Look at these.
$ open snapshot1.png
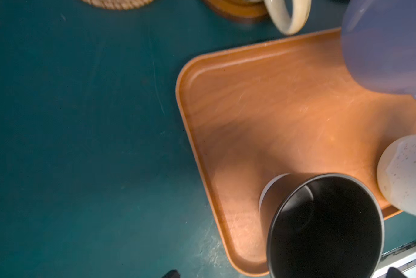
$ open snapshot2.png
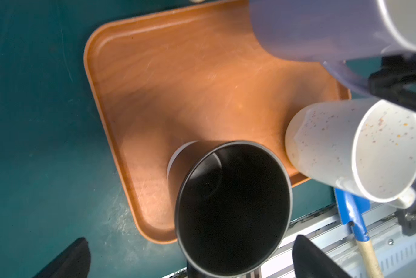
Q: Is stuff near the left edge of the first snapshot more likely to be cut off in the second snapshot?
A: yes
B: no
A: A: yes
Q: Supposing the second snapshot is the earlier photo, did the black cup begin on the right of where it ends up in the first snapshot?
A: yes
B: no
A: B: no
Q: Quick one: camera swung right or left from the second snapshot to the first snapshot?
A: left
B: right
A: A: left
